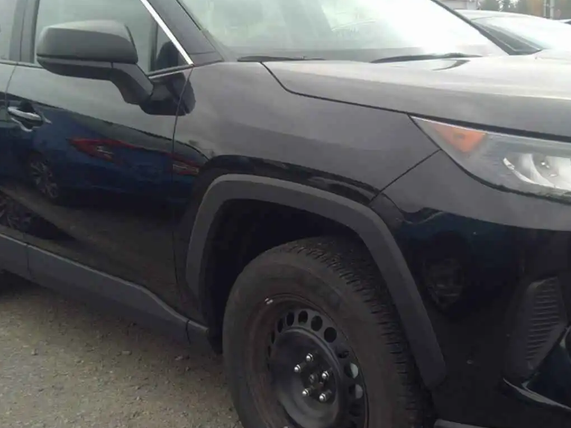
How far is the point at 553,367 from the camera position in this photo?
1725 mm

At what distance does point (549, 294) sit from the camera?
1.70 m

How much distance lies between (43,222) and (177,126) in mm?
1001

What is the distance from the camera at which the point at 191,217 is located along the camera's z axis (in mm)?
2455

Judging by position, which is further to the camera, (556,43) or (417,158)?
(556,43)

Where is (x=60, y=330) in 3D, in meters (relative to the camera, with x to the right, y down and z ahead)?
(-1.10, 0.57, 3.95)

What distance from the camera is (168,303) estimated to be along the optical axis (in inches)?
107

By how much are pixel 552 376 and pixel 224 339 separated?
1.10 meters

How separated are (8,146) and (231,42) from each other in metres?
1.19

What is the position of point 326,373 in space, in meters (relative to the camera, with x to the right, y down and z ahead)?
(0.12, 0.45, 2.22)

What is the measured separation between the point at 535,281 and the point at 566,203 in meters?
0.19

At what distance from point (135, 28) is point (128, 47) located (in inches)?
12.5

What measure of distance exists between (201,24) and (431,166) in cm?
112

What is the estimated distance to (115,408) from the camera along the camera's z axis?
3.10 meters

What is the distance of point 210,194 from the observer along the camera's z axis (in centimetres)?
236

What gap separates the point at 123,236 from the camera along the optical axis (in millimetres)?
2776

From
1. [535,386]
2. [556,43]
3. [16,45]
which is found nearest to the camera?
[535,386]

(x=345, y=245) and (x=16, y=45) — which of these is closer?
(x=345, y=245)

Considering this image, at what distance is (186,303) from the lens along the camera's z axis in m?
2.63

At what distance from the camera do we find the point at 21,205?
3311mm

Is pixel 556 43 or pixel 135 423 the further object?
pixel 556 43

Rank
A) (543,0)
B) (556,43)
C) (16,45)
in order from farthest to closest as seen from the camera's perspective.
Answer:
(543,0), (556,43), (16,45)

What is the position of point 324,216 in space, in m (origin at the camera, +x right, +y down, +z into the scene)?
(0.11, 0.01, 2.08)
